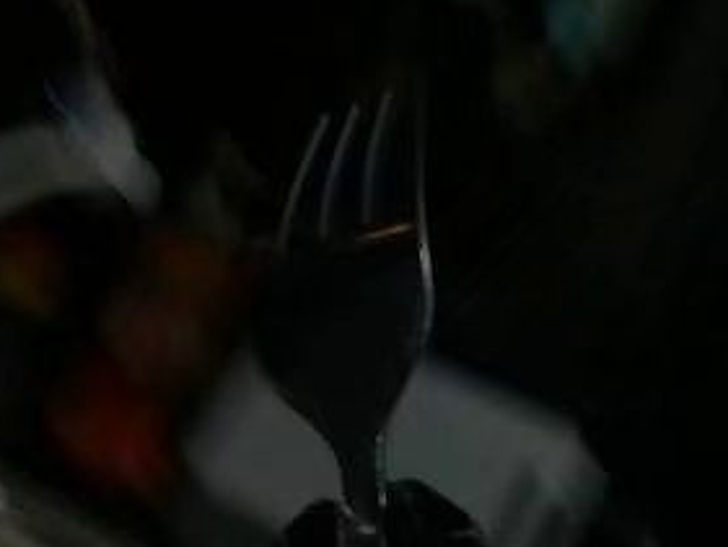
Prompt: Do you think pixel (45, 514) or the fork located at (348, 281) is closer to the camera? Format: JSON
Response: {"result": "fork located at (348, 281)"}

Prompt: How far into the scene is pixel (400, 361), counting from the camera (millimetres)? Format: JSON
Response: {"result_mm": 122}

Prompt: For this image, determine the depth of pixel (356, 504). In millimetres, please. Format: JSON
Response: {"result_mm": 109}

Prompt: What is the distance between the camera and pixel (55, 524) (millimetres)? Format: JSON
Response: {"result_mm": 671}

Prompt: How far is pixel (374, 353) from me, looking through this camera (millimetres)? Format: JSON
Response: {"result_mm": 123}

